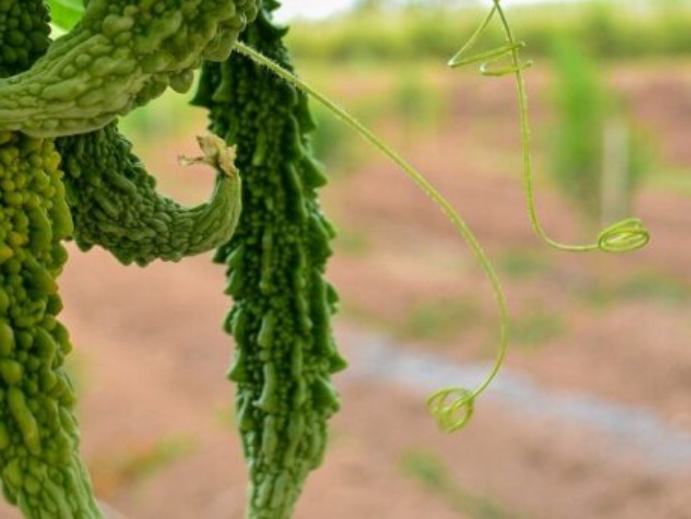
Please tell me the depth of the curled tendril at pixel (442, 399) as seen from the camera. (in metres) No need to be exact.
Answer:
0.51
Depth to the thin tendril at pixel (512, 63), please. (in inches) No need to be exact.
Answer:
19
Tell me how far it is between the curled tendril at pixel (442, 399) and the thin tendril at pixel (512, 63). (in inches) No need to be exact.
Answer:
4
